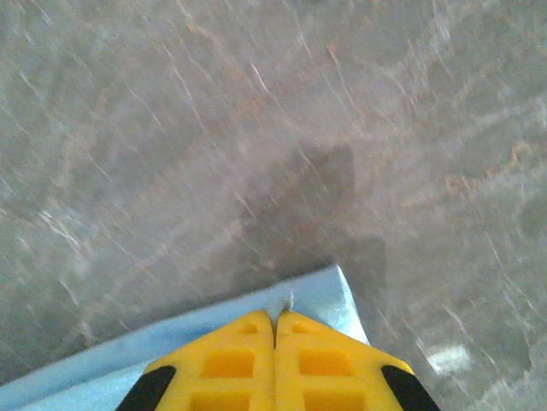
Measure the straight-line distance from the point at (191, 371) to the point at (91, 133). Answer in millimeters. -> roughly 96 mm
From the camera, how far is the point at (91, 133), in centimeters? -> That's 12.0 cm.
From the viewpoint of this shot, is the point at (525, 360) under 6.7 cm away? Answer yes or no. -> no
